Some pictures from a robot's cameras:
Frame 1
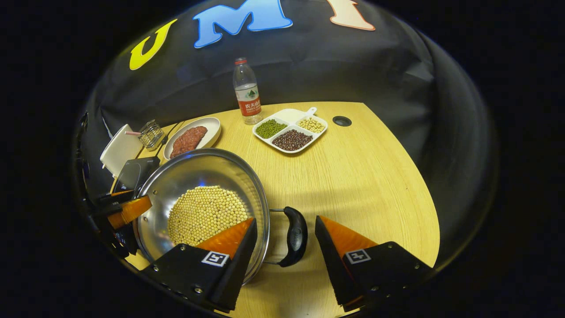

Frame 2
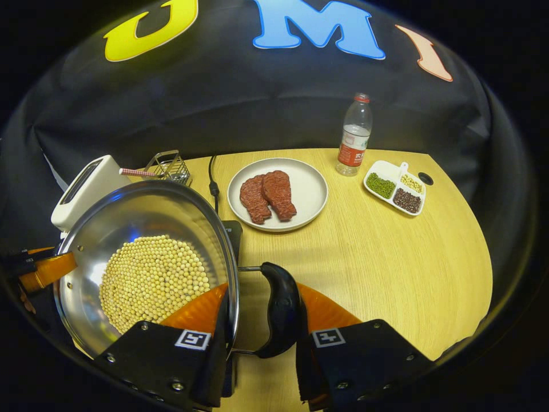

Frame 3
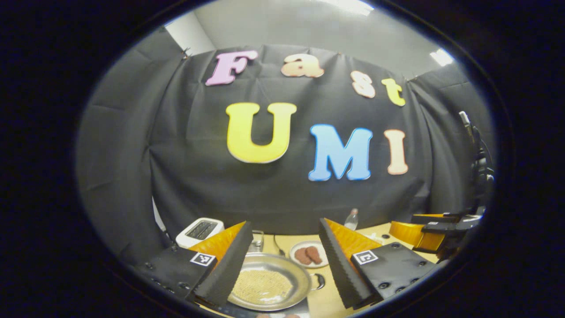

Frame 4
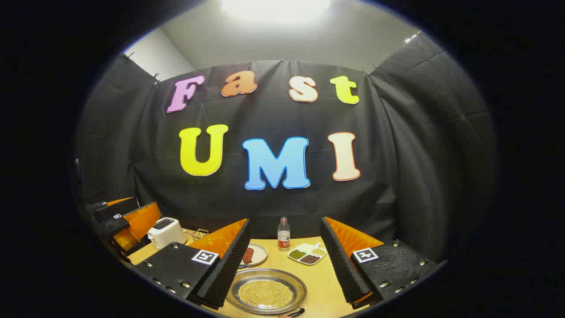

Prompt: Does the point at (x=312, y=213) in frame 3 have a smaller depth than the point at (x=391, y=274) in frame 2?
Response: No.

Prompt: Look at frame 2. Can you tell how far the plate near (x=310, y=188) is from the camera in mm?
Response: About 407 mm.

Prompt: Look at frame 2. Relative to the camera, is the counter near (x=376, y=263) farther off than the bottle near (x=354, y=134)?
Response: No.

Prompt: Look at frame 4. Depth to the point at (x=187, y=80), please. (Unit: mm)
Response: About 774 mm.

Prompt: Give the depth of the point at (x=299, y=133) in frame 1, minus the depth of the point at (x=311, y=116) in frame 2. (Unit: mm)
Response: -123 mm.

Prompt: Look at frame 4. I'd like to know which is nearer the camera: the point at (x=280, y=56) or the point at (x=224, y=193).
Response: The point at (x=224, y=193).

